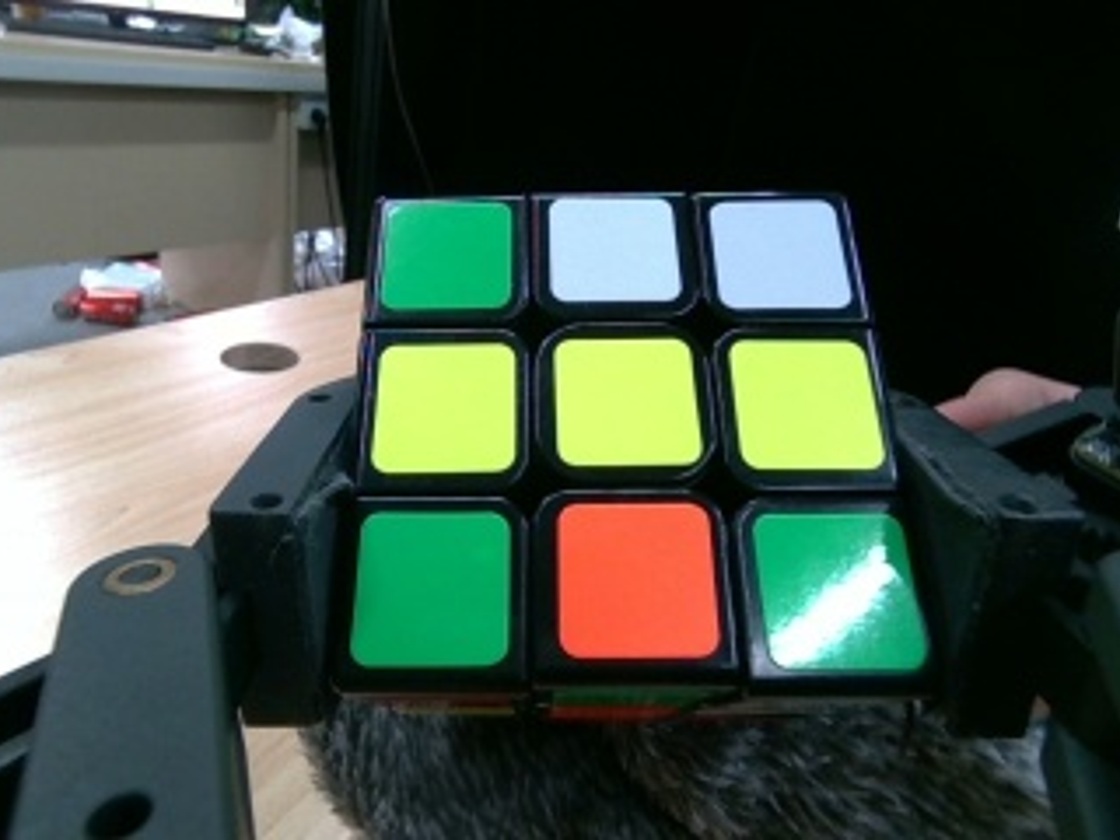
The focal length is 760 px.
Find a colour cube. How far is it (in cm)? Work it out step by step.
Pixel: (624, 558)
Opposite edges: (358, 456), (894, 456)
Apparent span = 894 - 358 = 536 px
True span ≈ 6.3 cm
Distance from the camera = focal length * true span / apparent span = 760 * 6.3 / 536 = 8.9 cm
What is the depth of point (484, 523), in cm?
8.8
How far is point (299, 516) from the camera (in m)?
0.07
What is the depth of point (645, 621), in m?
0.08
